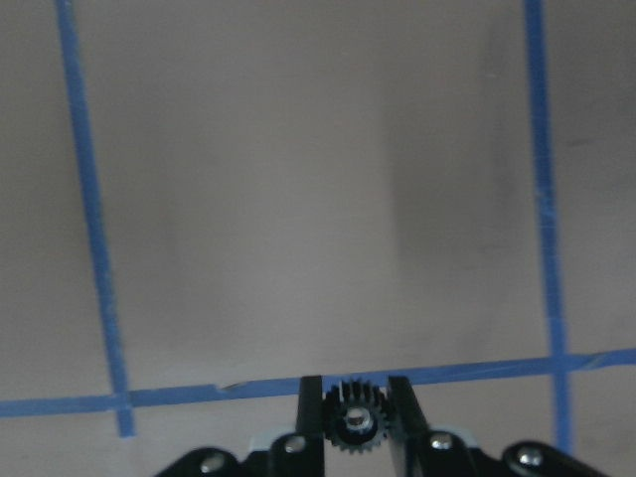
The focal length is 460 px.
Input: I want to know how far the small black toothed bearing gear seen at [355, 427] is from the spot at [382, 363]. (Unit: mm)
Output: 123 mm
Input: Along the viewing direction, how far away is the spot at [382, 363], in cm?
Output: The camera is 26.2 cm from the spot at [382, 363].
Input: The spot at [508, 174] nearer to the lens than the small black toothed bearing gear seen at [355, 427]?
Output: nope
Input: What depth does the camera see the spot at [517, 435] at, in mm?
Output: Its depth is about 265 mm.
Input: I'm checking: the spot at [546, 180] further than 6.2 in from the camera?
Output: yep
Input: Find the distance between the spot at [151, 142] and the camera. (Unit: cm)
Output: Depth: 25.0 cm.
